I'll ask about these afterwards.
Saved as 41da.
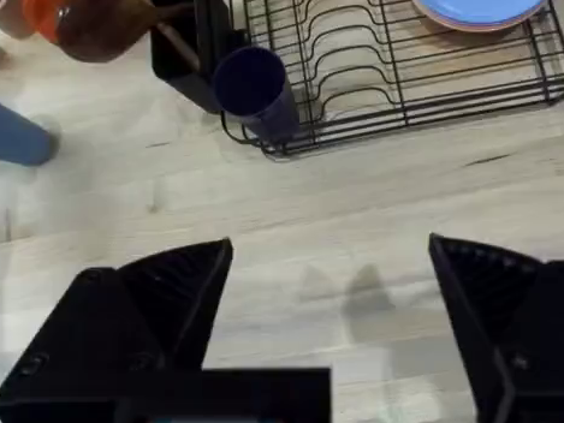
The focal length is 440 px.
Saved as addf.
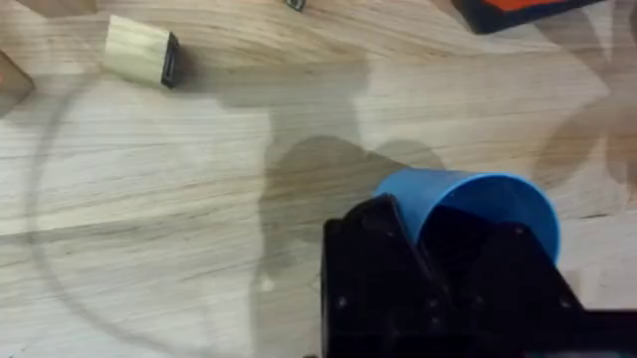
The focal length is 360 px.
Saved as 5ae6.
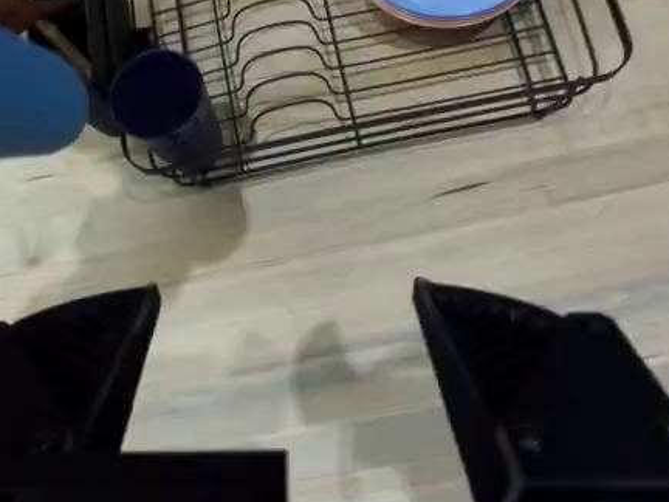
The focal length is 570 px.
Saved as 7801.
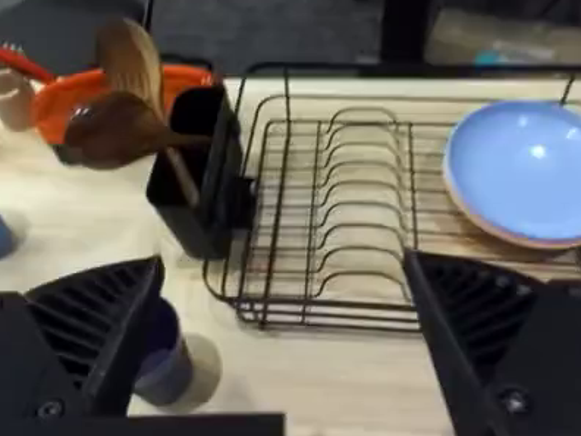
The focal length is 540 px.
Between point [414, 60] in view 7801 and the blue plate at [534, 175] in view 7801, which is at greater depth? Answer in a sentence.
Between point [414, 60] in view 7801 and the blue plate at [534, 175] in view 7801, the more distant from the lens is point [414, 60] in view 7801.
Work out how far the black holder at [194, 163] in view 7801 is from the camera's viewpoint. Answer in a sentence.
The depth of the black holder at [194, 163] in view 7801 is 54.0 cm.
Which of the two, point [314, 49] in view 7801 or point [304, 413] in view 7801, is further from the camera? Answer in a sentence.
Ranking point [314, 49] in view 7801 and point [304, 413] in view 7801 by depth, the farther comes out as point [314, 49] in view 7801.
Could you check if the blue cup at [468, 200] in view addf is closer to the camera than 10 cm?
No.
